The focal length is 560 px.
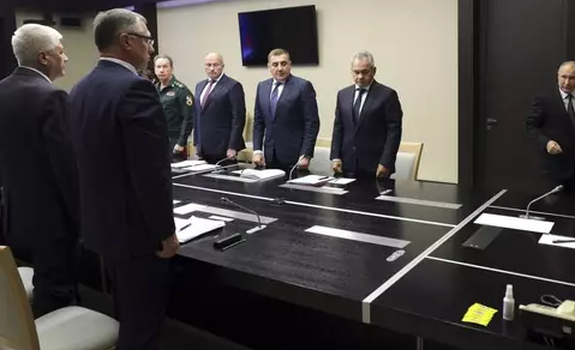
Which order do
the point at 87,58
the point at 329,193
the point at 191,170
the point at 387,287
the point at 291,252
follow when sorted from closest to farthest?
the point at 387,287 → the point at 291,252 → the point at 329,193 → the point at 191,170 → the point at 87,58

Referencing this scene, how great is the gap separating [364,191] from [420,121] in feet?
9.63

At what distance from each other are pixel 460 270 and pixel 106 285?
2.17m

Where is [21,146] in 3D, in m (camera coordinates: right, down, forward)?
(-1.10, -0.12, 2.27)

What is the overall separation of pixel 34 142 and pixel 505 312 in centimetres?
187

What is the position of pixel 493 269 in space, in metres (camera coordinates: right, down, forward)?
(0.67, 0.31, 1.84)

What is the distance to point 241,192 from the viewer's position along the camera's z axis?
3089 mm

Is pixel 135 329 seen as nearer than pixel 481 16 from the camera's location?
Yes

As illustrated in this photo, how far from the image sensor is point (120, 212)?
1845mm

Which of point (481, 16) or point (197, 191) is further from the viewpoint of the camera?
point (481, 16)

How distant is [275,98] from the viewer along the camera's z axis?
4277 mm

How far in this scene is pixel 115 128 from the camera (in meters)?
1.81

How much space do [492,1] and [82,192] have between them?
4469 millimetres

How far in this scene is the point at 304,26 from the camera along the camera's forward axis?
625 centimetres

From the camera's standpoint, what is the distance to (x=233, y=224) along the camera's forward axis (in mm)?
2442

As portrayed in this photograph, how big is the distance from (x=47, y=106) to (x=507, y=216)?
79.0 inches

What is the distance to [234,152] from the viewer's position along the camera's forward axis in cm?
441

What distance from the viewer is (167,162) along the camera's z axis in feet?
6.10

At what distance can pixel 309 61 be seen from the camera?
6.34 m

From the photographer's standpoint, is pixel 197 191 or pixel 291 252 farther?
pixel 197 191

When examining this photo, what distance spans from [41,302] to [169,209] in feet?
3.19

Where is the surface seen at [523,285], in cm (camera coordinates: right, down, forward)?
(70, 33, 169)

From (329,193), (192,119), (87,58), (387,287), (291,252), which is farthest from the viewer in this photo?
(87,58)
